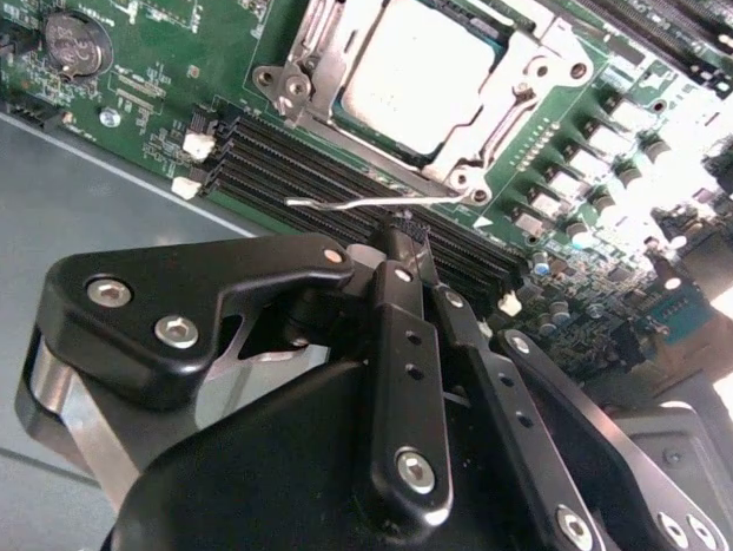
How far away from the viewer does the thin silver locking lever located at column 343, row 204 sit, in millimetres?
197 millimetres
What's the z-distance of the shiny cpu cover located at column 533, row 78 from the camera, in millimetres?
153 millimetres
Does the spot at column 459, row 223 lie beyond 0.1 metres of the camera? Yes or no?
Yes
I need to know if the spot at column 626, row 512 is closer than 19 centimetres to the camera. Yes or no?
Yes
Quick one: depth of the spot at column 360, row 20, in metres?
0.15 metres
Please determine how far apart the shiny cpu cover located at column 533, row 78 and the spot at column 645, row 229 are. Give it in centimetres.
8 centimetres
